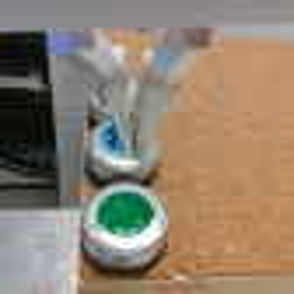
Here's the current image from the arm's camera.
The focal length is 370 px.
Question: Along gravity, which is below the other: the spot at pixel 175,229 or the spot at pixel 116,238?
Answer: the spot at pixel 175,229

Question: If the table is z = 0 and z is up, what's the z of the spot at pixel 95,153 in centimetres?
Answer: 3.7cm

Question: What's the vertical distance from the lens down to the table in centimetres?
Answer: 27.2cm

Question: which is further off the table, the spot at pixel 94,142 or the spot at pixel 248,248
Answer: the spot at pixel 94,142

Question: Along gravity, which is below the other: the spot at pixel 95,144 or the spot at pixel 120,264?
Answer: the spot at pixel 120,264

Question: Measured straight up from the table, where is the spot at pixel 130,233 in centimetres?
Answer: 3.5cm

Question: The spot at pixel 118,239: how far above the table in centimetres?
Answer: 3.4cm

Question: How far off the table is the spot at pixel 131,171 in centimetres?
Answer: 3.2cm

